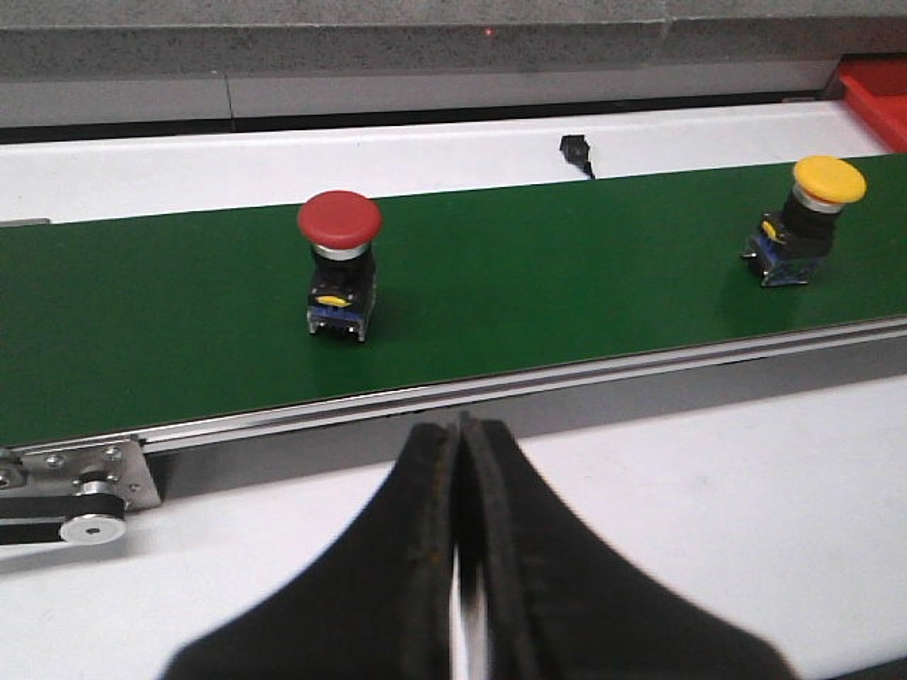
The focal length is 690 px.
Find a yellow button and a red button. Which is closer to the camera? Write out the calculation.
Yellow button: pixel (826, 177), depth ≈ 38.3 cm
Red button: pixel (342, 220), depth ≈ 32.7 cm
Comparison: 32.7 < 38.3
Closer to the camera: red button
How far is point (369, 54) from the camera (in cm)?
55.4
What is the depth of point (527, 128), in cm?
63.6
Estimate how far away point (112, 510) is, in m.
0.325
